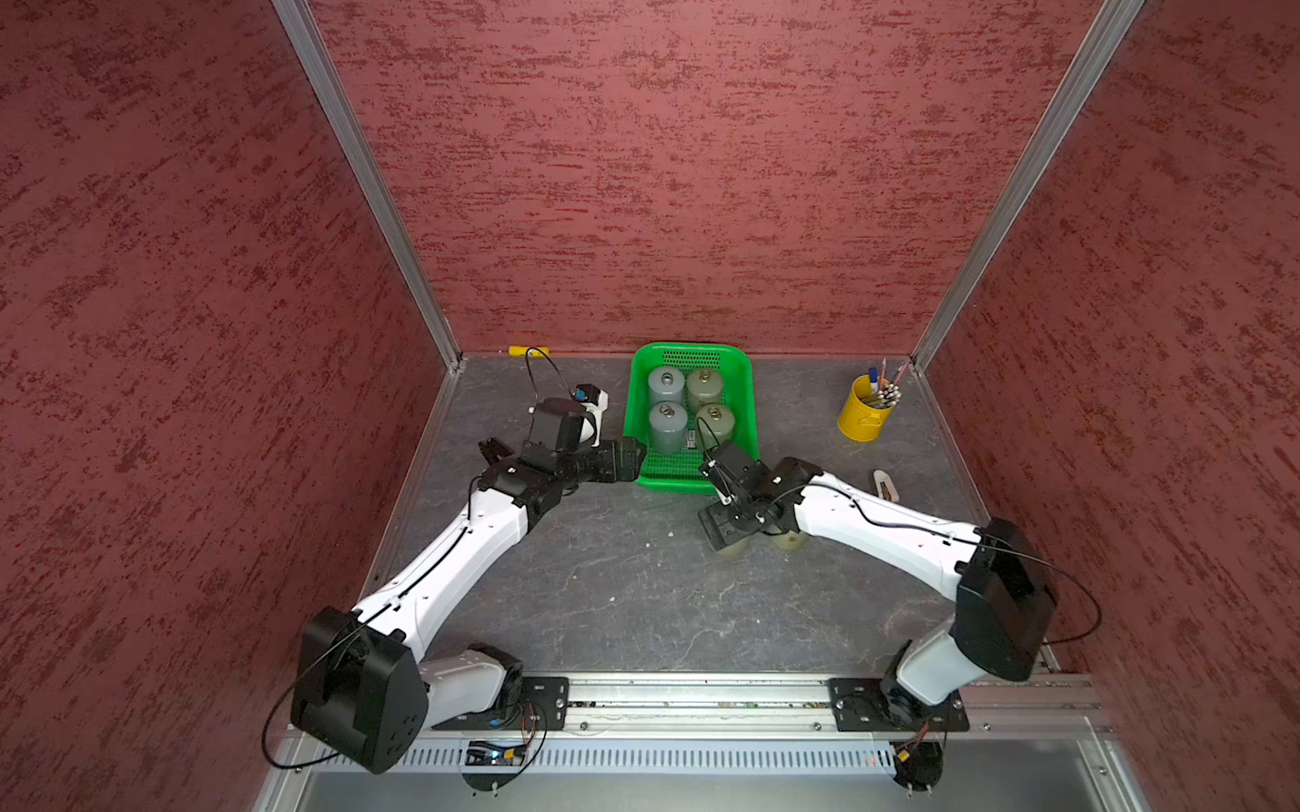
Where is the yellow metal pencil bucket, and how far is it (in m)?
(859, 420), 1.018 m
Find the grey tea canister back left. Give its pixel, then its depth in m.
(665, 384), 1.059 m
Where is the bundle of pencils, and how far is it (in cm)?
(883, 394), 94.1 cm
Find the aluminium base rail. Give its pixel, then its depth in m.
(741, 726), 0.744 m
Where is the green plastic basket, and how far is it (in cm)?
(733, 362), 111.1 cm
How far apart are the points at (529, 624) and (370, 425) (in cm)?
47.9
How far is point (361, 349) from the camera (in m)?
0.90
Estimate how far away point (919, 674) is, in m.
0.61
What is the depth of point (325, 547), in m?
0.81
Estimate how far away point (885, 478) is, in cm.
99.4
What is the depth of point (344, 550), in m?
0.86
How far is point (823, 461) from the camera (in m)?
1.05
